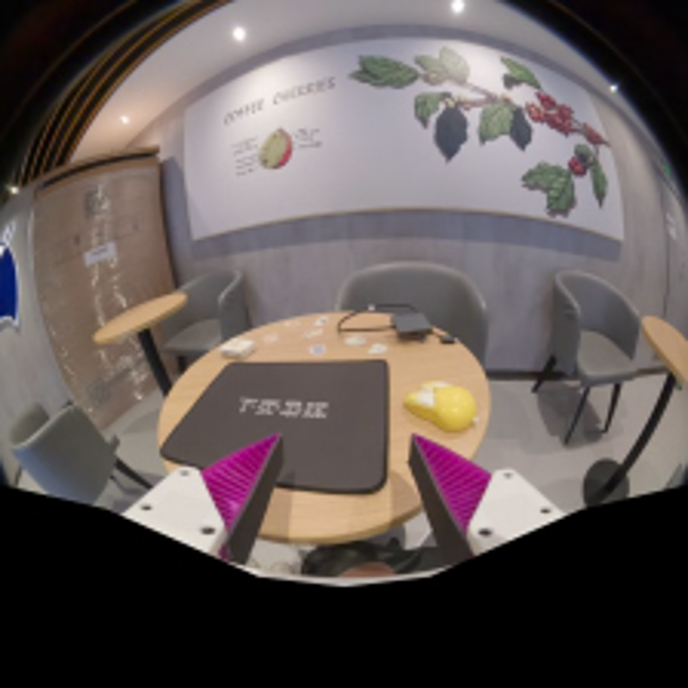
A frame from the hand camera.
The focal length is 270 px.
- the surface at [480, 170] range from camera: 1.01 metres.
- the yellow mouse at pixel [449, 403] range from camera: 0.30 metres.
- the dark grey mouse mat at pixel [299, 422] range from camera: 0.34 metres.
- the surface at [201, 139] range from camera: 1.22 metres.
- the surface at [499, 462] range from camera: 1.07 metres.
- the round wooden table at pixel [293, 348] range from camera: 0.53 metres.
